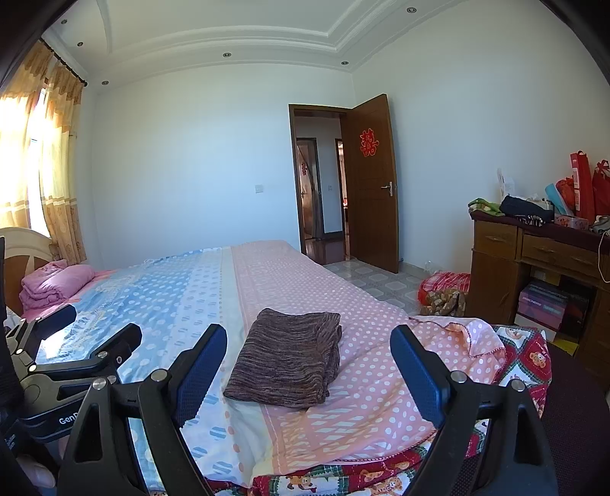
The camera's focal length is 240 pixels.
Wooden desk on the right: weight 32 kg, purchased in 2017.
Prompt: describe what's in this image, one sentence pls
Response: A bedroom seen past black and blue gripper jaws, with a dark striped cloth lying on a bed covered in blue and pink polka-dot bedding, and a wooden door and a cluttered desk behind it.

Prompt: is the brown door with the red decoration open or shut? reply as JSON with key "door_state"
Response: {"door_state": "open"}

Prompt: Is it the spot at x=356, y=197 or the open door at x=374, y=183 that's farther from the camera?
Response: It would be the spot at x=356, y=197.

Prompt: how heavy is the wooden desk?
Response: 32 kg

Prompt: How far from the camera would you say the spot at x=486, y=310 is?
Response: I'd say 1.05 meters.

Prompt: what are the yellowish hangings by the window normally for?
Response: blocking light and giving privacy

